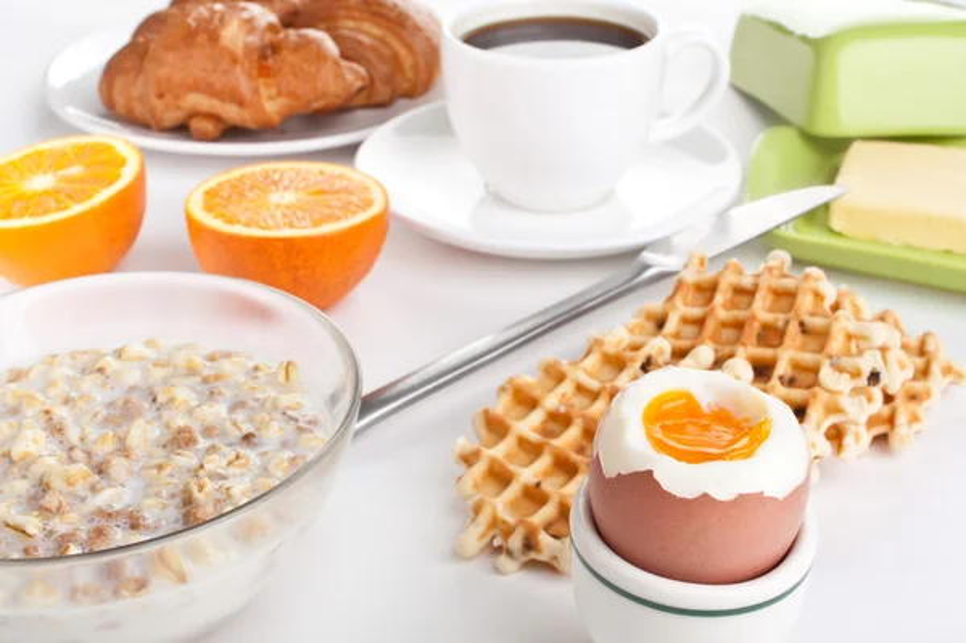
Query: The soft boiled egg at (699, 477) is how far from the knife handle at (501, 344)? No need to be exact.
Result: roughly 15 centimetres
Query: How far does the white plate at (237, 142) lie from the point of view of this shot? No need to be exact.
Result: roughly 73 centimetres
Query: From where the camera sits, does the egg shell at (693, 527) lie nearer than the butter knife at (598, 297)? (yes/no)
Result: yes
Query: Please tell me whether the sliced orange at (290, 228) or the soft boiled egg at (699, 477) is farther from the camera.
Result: the sliced orange
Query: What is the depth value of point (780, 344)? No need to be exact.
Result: roughly 57 centimetres
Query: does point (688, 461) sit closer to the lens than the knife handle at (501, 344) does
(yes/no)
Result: yes
